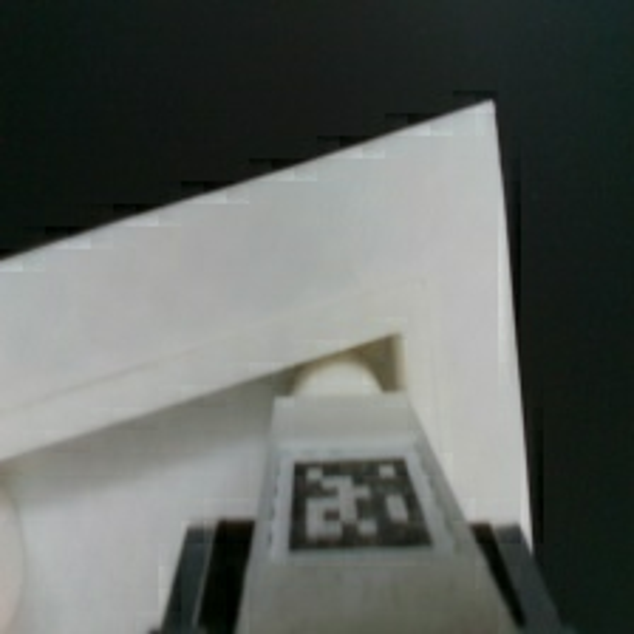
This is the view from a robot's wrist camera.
(1) Tell me the distance from the viewpoint to the rounded socket @ (343, 372).
(A) 324 millimetres
(B) 191 millimetres
(C) 551 millimetres
(D) 112 millimetres
Solution: D
(2) Tell me which of point (123, 508) and the black-and-white square tag @ (352, 488) is more distant from the lens.
(A) point (123, 508)
(B) the black-and-white square tag @ (352, 488)
Solution: A
(3) depth of point (536, 510)
(A) 141 millimetres
(B) 205 millimetres
Solution: A
